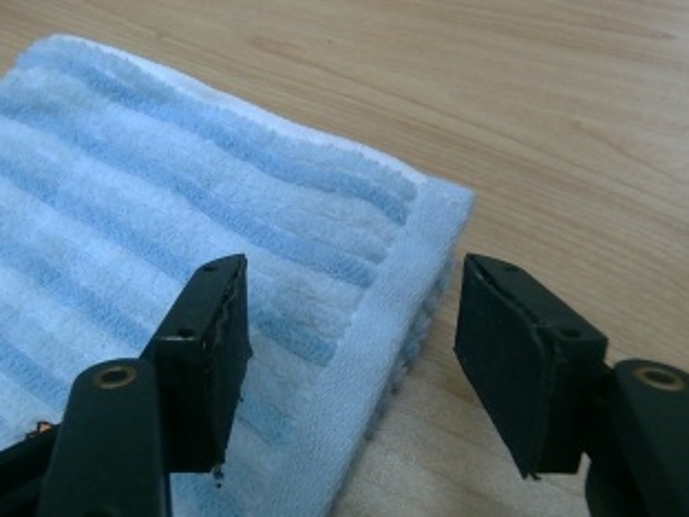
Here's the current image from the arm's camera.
What's the camera depth reading for point (486, 462)? In cm, please.
10.5 cm
Determine whether point (347, 65) is positioned at a distance of less than 8 cm from the camera. Write 1 for yes and 0 for no.
0
What depth would a depth sensor at the camera report for point (526, 62)? In cm, please.
17.2 cm
Farther one, point (270, 454) or point (400, 188)?
point (400, 188)
camera to point (592, 255) longer than camera to point (475, 498)? Write 1 for yes and 0 for no.
1
How far would I have to move to get from point (400, 188) to point (592, 255) in a straight line? In cm, please.
5.9 cm
